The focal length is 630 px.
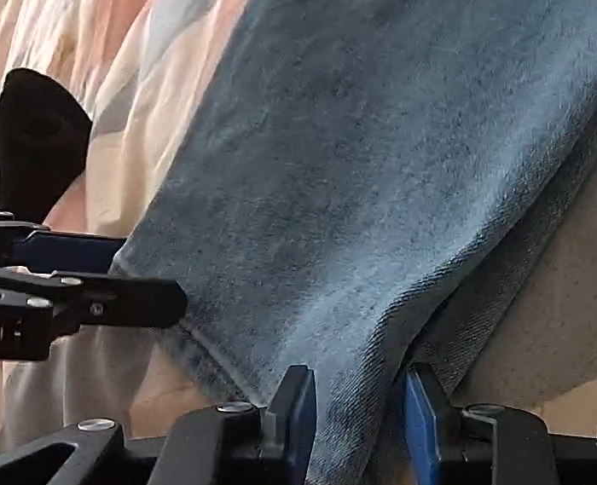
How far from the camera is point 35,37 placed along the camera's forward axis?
2.298ft

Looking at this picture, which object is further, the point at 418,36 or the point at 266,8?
the point at 266,8

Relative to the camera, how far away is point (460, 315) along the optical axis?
0.170 m

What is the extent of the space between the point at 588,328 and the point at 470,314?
33 mm

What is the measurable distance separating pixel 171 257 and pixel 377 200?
88 millimetres

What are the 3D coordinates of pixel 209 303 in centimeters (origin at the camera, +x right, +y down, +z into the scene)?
(-3.3, 2.3, 23.5)

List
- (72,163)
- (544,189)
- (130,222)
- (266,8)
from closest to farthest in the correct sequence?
(544,189), (266,8), (130,222), (72,163)

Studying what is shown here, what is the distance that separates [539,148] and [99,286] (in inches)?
5.66

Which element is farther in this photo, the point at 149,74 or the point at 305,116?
the point at 149,74

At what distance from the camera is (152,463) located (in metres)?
0.088

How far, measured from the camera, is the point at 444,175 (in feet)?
0.620

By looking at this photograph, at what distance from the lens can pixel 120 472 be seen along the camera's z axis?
8.6 cm

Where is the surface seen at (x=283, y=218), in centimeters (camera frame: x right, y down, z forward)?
(-0.5, -0.8, 22.5)

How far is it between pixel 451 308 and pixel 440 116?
2.51 inches

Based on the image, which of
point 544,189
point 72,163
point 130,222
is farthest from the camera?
point 72,163

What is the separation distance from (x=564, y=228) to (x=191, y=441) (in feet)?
0.390

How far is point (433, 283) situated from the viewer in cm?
16.8

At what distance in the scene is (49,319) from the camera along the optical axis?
0.178m

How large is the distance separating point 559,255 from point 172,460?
121mm

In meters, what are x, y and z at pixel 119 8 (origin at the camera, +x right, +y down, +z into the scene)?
(-0.150, -0.191, 0.487)

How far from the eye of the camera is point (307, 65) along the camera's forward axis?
23.5 cm

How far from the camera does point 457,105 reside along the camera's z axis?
0.636 feet

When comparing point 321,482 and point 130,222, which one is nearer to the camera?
point 321,482
